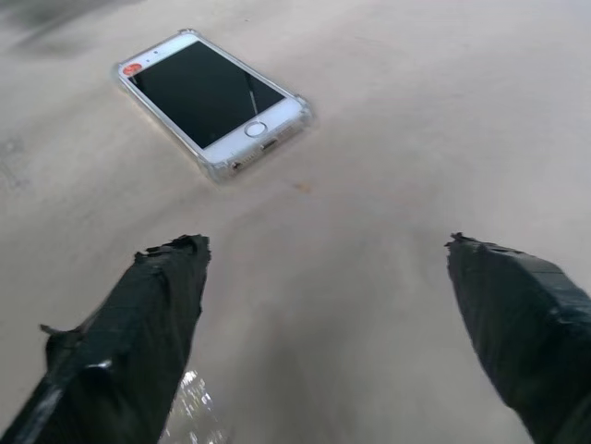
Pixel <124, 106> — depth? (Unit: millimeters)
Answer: 207
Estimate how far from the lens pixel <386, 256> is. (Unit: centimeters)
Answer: 12.8
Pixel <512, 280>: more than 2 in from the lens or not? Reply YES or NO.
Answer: YES
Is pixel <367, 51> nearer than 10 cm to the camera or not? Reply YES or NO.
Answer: NO
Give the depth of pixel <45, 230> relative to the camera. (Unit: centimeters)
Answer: 16.0
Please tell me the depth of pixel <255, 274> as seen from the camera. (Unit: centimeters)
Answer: 13.1
